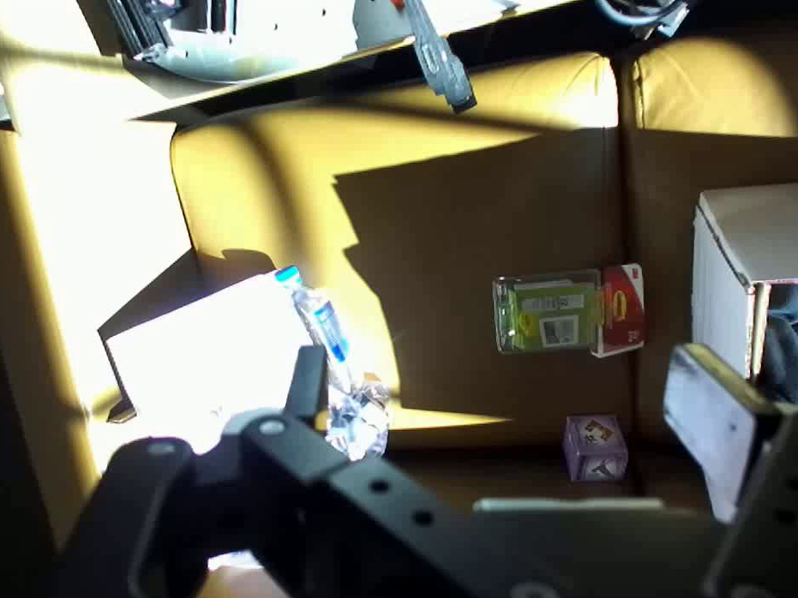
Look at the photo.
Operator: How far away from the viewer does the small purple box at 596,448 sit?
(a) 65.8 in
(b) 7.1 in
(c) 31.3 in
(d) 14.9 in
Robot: c
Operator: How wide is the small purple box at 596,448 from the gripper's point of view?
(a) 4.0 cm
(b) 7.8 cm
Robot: b
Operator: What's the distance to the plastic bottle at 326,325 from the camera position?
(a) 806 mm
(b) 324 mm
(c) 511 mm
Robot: a
